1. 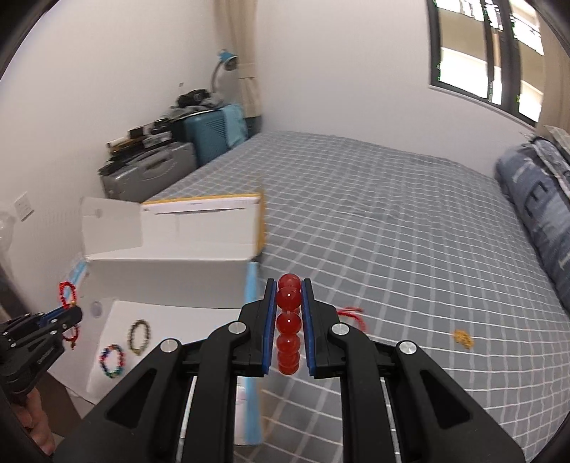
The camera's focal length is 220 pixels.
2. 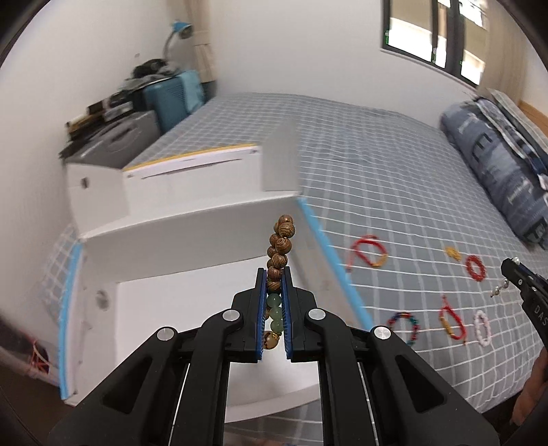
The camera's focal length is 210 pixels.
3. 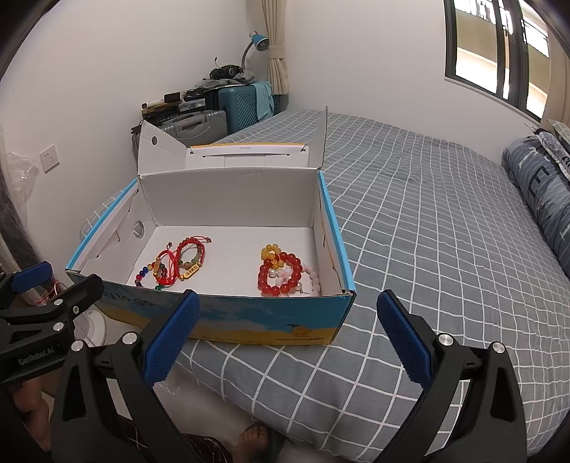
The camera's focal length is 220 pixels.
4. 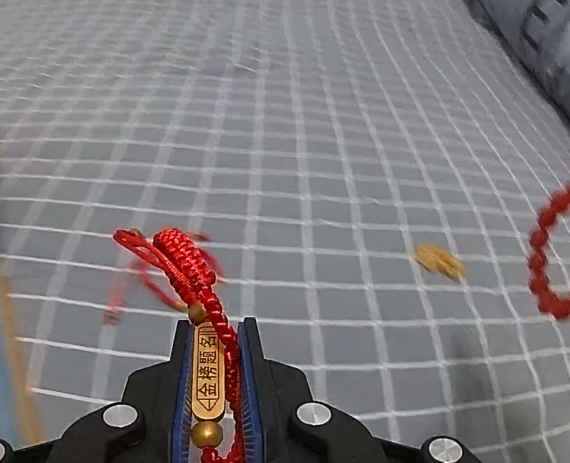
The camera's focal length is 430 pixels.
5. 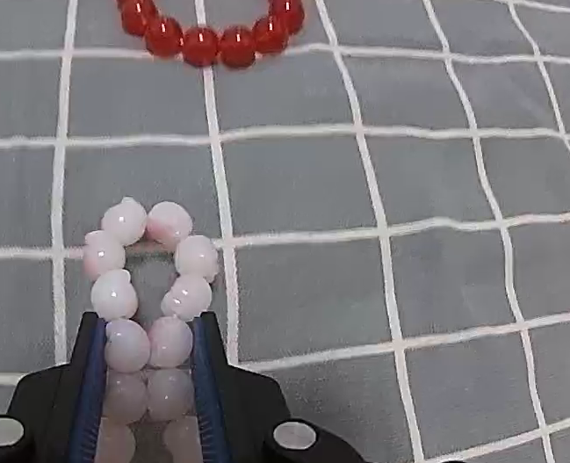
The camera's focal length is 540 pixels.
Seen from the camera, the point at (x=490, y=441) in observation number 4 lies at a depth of 268 mm.
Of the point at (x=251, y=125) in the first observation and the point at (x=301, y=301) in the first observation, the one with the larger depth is the point at (x=251, y=125) in the first observation.
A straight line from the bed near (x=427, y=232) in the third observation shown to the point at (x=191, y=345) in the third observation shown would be 493 mm long.
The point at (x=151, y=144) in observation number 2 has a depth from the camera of 800 mm.
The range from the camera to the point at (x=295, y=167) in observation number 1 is 900 mm.
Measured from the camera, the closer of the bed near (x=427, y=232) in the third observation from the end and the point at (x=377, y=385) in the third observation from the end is the point at (x=377, y=385) in the third observation from the end.
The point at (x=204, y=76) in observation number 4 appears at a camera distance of 594 mm.
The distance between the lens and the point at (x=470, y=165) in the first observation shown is 826 mm.
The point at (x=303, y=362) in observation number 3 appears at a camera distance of 222 mm.
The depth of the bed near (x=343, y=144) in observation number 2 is 730 mm.
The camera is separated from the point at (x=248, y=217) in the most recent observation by 163 mm.
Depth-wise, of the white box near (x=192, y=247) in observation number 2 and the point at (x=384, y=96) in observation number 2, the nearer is the white box near (x=192, y=247) in observation number 2.
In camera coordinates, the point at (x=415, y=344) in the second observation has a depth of 232 mm.
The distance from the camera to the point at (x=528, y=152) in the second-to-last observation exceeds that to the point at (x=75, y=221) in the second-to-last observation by 250 mm.
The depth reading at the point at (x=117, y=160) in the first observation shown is 724 mm.
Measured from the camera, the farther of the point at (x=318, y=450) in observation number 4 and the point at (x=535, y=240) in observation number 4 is the point at (x=535, y=240) in observation number 4.
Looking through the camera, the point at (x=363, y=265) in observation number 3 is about 340 mm away.
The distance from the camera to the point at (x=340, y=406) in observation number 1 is 223 mm.
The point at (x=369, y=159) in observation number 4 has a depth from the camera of 496 mm.
